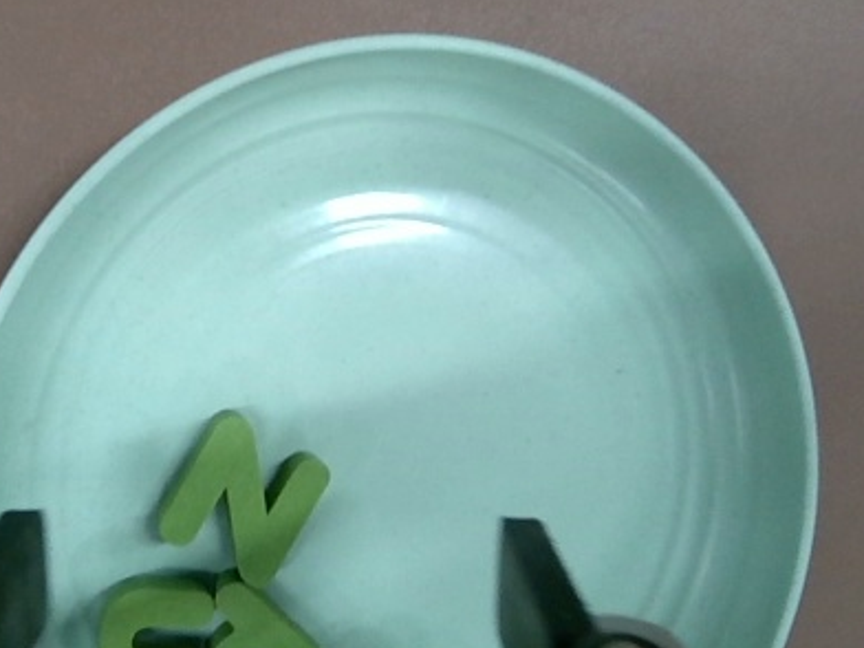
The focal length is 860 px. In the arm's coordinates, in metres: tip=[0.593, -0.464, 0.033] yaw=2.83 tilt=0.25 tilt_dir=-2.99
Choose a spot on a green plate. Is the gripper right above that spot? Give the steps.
Green plate: pixel (459, 276)
Where the gripper would land: (252, 522)
Error right in the picture ≈ 0.053 m
Error up in the picture ≈ 0.055 m
Picture right, in the arm's axes = (cos(yaw), sin(yaw)) = (cos(2.83), sin(2.83)) = (-0.952, 0.307)
Picture up, in the arm's axes = (-sin(yaw), cos(yaw)) = (-0.307, -0.952)
Move = error right · picture right + error up · picture up = 0.053 · (-0.952, 0.307) + 0.055 · (-0.307, -0.952) = (-0.067, -0.036) m
Target = tip + move = (0.593, -0.464) + (-0.067, -0.036) = (0.526, -0.500) m
Length of the move = √((-0.067)² + (-0.036)²) = 0.076 m
Lined up (within 0.02 m)? 0.076 ≥ 0.02, so no
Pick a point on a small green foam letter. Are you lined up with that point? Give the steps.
Small green foam letter: pixel (223, 466)
Where the gripper would land: (252, 522)
Error right in the picture ≈ -0.007 m
Error up in the picture ≈ 0.014 m
Picture right, in the arm's axes = (cos(yaw), sin(yaw)) = (cos(2.83), sin(2.83)) = (-0.952, 0.307)
Picture up, in the arm's axes = (-sin(yaw), cos(yaw)) = (-0.307, -0.952)
Move = error right · picture right + error up · picture up = -0.007 · (-0.952, 0.307) + 0.014 · (-0.307, -0.952) = (0.002, -0.015) m
Target = tip + move = (0.593, -0.464) + (0.002, -0.015) = (0.595, -0.479) m
Length of the move = √(0.002² + (-0.015)²) = 0.015 m
Lined up (within 0.02 m)? 0.015 < 0.02, so yes
